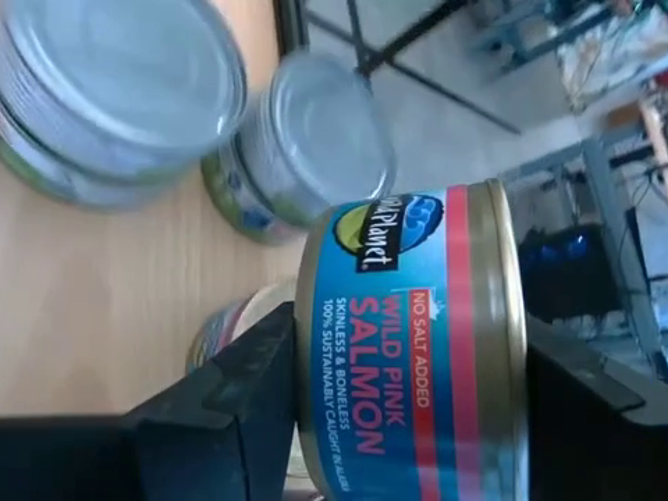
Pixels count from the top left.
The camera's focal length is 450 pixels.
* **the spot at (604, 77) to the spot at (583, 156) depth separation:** 0.91 meters
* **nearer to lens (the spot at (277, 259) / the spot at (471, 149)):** The spot at (277, 259)
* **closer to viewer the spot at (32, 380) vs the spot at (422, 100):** The spot at (32, 380)
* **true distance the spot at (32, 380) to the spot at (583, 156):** 2.99 meters
